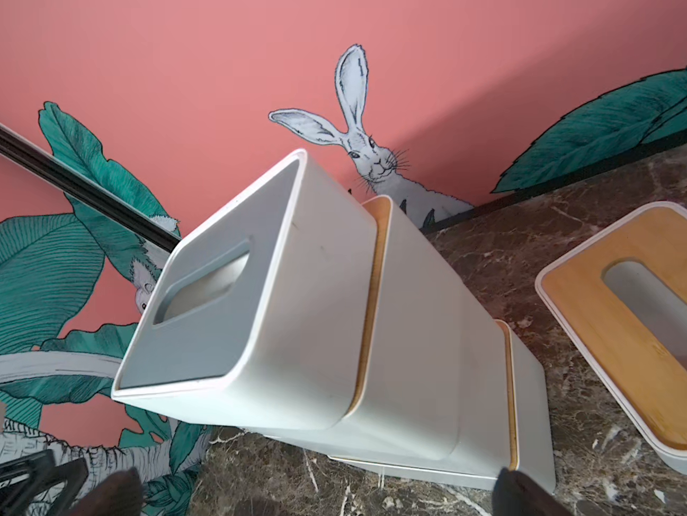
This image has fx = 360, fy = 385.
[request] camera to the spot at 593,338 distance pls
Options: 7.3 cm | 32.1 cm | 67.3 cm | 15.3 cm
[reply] 32.1 cm
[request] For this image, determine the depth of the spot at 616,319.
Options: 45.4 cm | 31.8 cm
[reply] 31.8 cm
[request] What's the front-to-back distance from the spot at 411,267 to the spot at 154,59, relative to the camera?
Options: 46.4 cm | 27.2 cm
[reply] 27.2 cm
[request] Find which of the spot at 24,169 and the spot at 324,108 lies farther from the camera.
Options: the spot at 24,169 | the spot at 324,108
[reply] the spot at 24,169
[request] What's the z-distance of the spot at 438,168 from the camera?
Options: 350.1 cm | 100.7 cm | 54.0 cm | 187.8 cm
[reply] 54.0 cm
